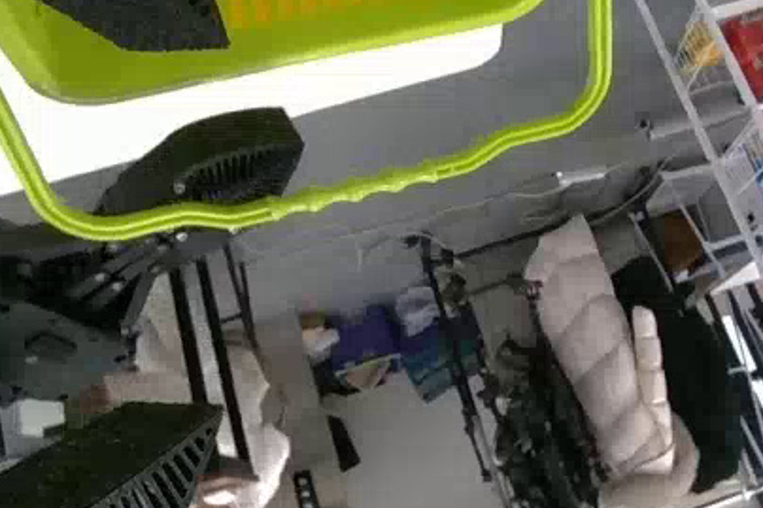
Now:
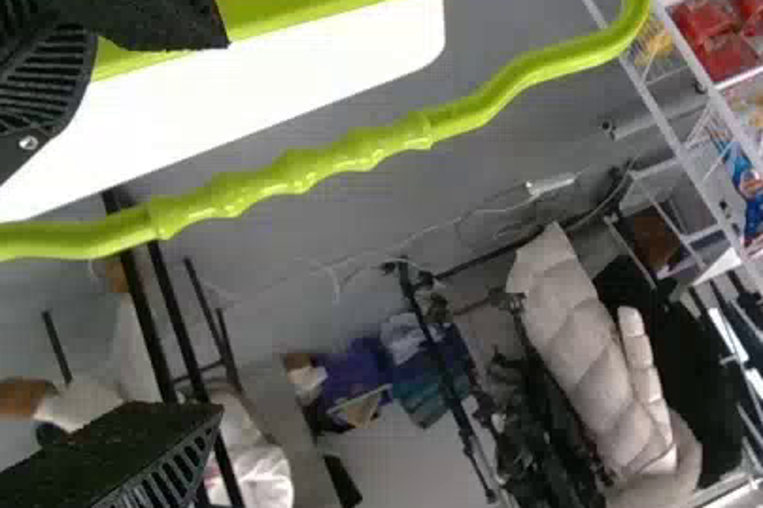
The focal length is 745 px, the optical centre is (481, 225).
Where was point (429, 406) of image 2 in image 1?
[435, 379]
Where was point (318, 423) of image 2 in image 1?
[325, 384]
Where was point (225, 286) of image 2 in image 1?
[252, 242]
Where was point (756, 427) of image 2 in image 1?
[756, 440]
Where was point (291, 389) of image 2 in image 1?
[303, 348]
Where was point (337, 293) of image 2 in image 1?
[358, 260]
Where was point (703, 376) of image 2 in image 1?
[709, 387]
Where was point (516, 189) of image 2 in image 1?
[547, 177]
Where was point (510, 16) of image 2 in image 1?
[562, 8]
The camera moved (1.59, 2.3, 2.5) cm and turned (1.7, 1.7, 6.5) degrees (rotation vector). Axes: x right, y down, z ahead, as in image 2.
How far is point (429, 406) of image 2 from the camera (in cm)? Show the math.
In image 1: (435, 379)
Lens distortion: small
With the camera's turn undone = (435, 379) rotated by (-1.7, -1.7, -6.5) degrees = (432, 408)
Parallax in x = 432 - 429 = 3 px, too small to triangulate
Estimated depth ≈ 429.6 cm
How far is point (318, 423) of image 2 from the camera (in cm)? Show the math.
In image 1: (325, 384)
Lens distortion: small
With the camera's turn undone = (325, 384) rotated by (-1.7, -1.7, -6.5) degrees = (321, 426)
Parallax in x = 321 - 318 = 3 px, too small to triangulate
Estimated depth ≈ 447.0 cm
